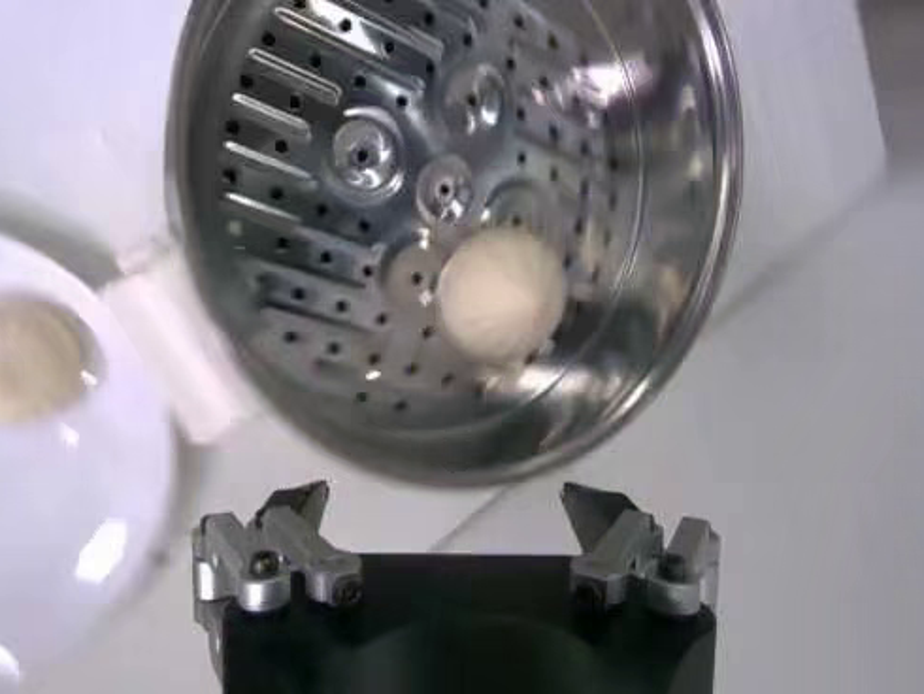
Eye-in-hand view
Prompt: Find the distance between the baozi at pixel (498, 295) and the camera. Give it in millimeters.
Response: 329mm.

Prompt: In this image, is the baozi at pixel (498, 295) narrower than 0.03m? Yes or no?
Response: No.

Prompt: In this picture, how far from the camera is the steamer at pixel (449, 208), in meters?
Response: 0.353m.

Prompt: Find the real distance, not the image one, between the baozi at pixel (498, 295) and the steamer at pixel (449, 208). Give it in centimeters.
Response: 6.2cm.

